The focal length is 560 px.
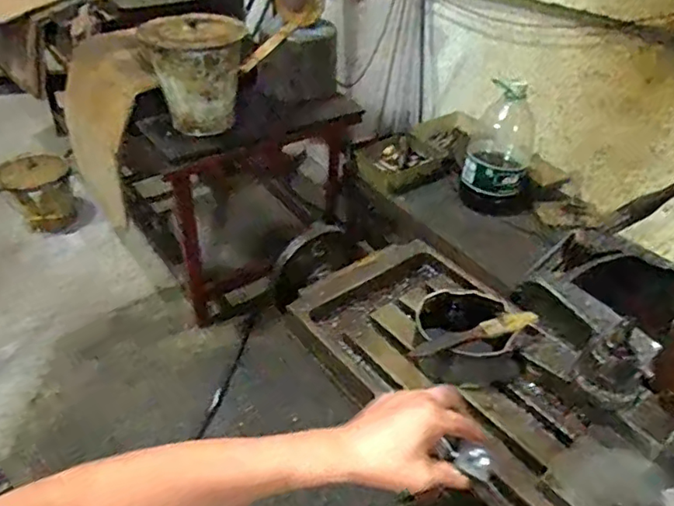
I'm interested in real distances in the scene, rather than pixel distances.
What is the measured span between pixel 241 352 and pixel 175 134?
0.69m

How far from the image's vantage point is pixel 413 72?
223.2 centimetres

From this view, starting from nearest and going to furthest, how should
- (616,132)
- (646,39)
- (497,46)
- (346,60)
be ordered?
1. (646,39)
2. (616,132)
3. (497,46)
4. (346,60)

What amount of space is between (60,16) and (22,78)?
0.54 m

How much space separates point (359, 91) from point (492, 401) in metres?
1.88

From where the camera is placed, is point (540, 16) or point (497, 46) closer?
point (540, 16)

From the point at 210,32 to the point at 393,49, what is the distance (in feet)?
3.50

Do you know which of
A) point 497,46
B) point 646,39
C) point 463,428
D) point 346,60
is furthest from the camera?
point 346,60

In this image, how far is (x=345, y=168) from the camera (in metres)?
1.92

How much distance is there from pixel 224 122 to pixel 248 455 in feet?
3.85

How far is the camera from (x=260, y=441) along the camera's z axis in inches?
16.79

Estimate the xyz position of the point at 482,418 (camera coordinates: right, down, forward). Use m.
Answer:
(0.157, 0.179, 0.600)

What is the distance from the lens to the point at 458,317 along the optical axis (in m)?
0.69

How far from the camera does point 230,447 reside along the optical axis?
1.364ft

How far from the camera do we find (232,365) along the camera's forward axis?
174.8cm

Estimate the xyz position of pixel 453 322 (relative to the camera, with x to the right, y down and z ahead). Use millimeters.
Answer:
(144, 86, 691)

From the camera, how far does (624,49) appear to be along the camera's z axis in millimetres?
1564

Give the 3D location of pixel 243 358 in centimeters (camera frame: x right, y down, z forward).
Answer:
(-29.2, 33.0, 173.6)

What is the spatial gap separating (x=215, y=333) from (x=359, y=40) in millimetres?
1234

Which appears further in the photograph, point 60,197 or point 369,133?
point 369,133

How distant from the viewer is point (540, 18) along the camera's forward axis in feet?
5.77

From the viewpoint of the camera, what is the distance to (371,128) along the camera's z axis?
2.41 meters

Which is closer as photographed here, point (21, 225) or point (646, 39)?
point (646, 39)
